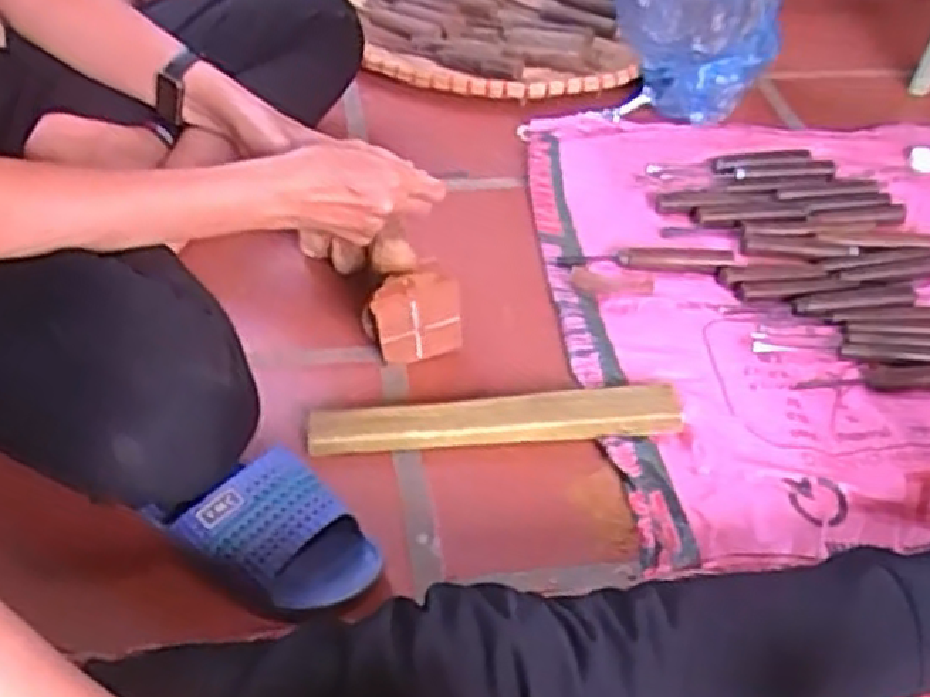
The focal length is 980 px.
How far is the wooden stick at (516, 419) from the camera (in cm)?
75.5
